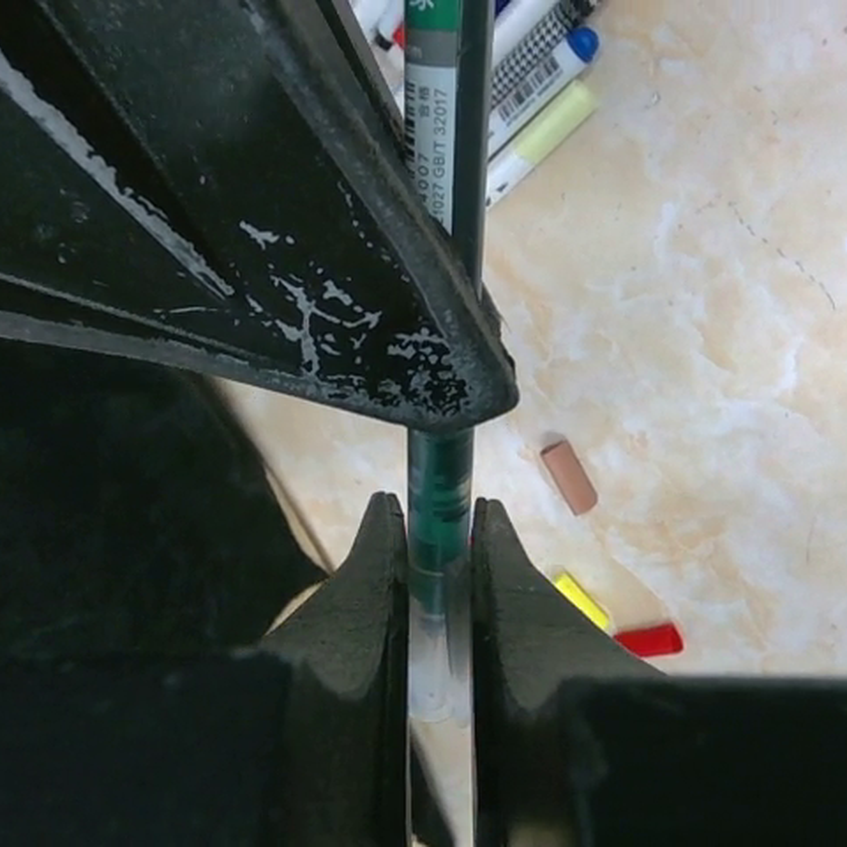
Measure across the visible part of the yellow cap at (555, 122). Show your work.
Real span: about 3.1 cm
Edges: (522, 156), (588, 90)
Span in the image = sqrt((588 - 522)^2 + (156 - 90)^2) = 93 px
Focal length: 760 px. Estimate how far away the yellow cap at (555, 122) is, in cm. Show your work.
Depth = focal length * real span / span in the image = 760 * 3.1 / 93 = 25.3 cm
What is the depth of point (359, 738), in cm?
6.0
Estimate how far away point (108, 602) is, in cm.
35.0
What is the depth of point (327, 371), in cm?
9.6
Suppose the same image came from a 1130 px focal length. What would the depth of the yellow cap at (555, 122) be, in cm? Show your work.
Depth = focal length * real span / span in the image = 1130 * 3.1 / 93 = 37.7 cm
